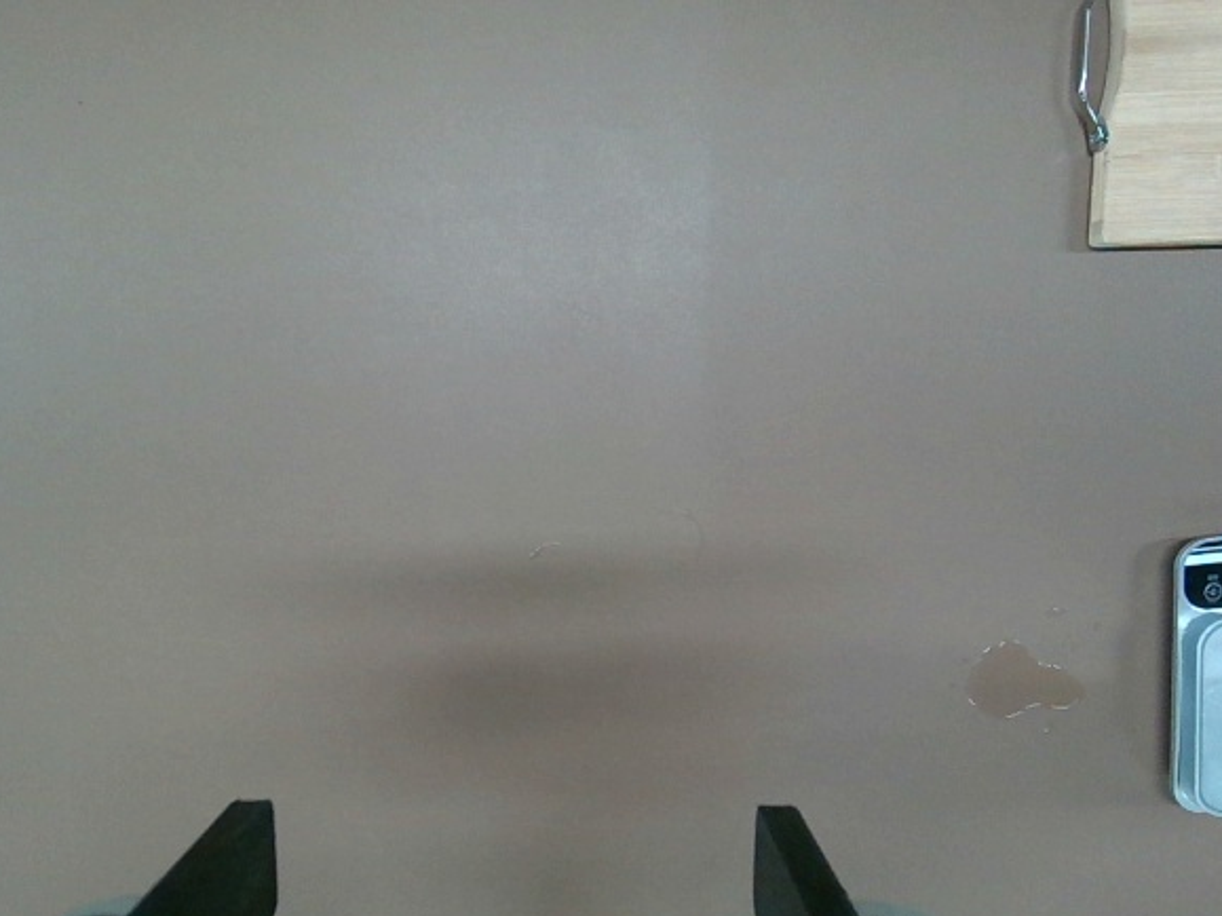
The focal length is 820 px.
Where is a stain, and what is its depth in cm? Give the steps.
Pixel: (1012, 684)
Opposite edges: (978, 663), (1052, 708)
Size in pixels = √((1052 - 978)² + (708 - 663)²) = 87 px
Real size ≈ 6.6 cm
Distance = focal length × real size / size in pixels = 820 × 6.6 / 87 = 62.2 cm
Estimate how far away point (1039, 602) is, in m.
0.584
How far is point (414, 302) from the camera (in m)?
0.555
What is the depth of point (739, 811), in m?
0.612
